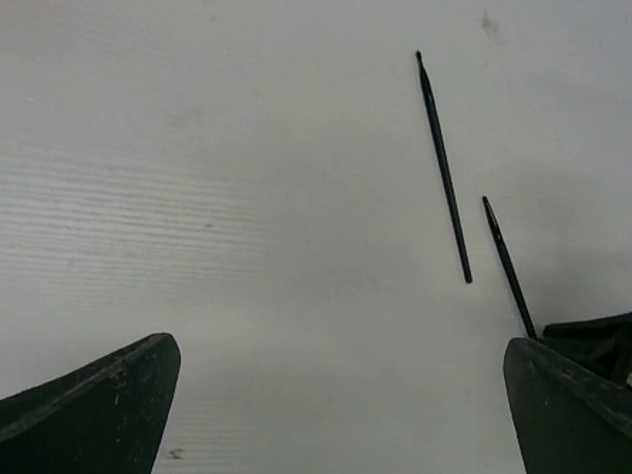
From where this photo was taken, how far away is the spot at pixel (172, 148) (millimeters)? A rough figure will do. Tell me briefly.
Seen from the camera, the spot at pixel (172, 148) lies at a depth of 327mm.
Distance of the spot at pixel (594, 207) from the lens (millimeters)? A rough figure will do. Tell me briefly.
The range from the camera to the spot at pixel (594, 207) is 421mm.
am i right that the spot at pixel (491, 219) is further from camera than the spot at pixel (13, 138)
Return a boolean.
true
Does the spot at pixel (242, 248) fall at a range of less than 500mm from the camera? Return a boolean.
true
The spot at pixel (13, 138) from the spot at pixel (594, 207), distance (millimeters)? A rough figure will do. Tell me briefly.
The Euclidean distance from the spot at pixel (13, 138) to the spot at pixel (594, 207) measures 392mm.
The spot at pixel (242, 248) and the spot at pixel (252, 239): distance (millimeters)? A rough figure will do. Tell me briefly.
The straight-line distance between the spot at pixel (242, 248) and the spot at pixel (252, 239) is 8mm.
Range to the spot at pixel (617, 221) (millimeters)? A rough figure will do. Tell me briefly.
The depth of the spot at pixel (617, 221) is 427mm.
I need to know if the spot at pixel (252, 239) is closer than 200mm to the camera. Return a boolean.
false
